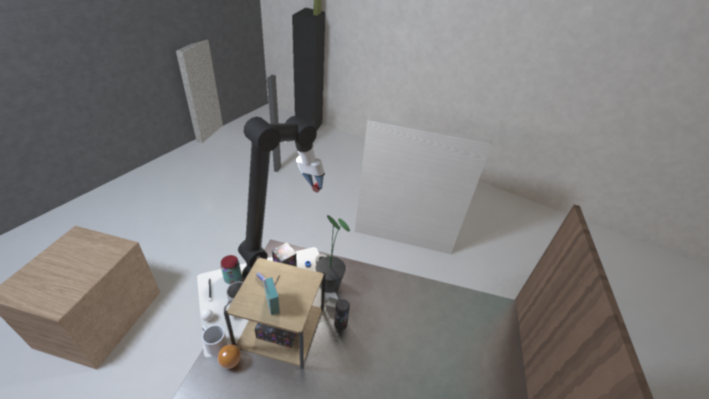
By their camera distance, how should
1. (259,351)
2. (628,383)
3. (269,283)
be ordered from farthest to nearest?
(259,351) > (269,283) > (628,383)

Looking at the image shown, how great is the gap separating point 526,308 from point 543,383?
318 millimetres

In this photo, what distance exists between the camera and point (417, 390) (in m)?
1.22

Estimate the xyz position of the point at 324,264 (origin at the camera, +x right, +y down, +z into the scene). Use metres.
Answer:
(-0.121, 0.267, 1.463)

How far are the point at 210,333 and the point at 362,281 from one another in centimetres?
62.6

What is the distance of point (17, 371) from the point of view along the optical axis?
6.625 ft

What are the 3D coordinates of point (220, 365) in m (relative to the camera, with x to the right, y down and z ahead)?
(-0.450, 0.556, 1.200)

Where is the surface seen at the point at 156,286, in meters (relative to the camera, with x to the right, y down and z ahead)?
(-1.341, 0.586, 2.421)

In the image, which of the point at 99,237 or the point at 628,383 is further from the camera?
the point at 99,237

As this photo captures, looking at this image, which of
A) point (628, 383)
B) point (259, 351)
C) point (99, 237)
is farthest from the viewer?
point (99, 237)

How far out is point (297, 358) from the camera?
4.134 feet

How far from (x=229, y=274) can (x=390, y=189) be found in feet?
5.09

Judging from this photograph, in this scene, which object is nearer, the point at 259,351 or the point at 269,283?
the point at 269,283

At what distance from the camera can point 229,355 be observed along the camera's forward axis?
1.19 meters

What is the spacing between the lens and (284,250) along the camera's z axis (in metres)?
1.38

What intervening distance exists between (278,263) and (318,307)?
0.27m

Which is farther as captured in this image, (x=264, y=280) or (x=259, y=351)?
(x=259, y=351)

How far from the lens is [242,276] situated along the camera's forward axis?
1489 millimetres

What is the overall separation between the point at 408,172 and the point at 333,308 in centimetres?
142.5

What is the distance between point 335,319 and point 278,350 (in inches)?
9.04

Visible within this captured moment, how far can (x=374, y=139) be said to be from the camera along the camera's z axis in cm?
250.0

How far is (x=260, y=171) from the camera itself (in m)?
1.20

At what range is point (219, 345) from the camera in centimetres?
122.7
